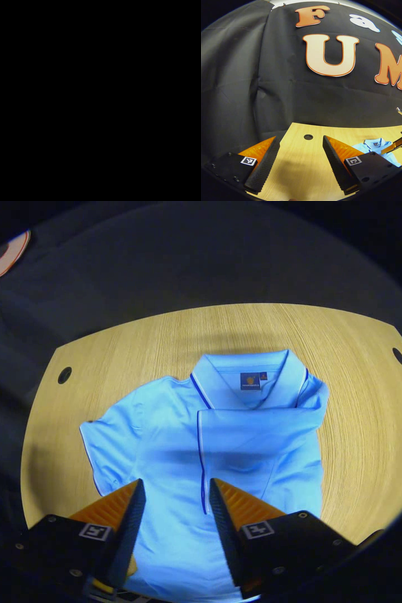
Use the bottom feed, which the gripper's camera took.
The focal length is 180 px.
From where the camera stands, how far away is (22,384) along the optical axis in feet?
1.22

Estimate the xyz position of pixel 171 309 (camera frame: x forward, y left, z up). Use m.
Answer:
(0.362, 0.061, 0.244)

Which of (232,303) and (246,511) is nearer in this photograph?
(246,511)

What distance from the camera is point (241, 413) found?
226 millimetres

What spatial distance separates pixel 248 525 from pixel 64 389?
1.557ft

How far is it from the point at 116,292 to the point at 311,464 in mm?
467

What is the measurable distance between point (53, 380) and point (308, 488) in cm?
62.4

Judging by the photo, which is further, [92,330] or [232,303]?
[92,330]

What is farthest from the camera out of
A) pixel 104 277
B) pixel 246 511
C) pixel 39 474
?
pixel 39 474

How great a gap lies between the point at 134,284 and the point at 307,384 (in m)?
0.36

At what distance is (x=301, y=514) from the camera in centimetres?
7.0

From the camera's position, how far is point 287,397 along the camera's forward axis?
230mm

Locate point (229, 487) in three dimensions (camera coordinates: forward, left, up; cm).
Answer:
(12.6, -2.5, -7.6)

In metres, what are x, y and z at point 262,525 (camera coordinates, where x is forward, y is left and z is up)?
(0.067, -0.035, -0.070)

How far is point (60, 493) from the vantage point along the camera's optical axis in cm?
24.1

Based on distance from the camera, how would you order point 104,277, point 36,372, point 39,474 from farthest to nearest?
1. point 36,372
2. point 39,474
3. point 104,277

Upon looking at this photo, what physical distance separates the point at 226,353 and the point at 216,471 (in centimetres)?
21.1

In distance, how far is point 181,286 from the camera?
0.924 feet

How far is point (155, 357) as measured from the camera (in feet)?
1.06

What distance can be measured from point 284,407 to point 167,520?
23.9cm

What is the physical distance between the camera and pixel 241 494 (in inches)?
4.50

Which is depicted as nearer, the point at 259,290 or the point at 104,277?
the point at 104,277

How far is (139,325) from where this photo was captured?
37.9 cm
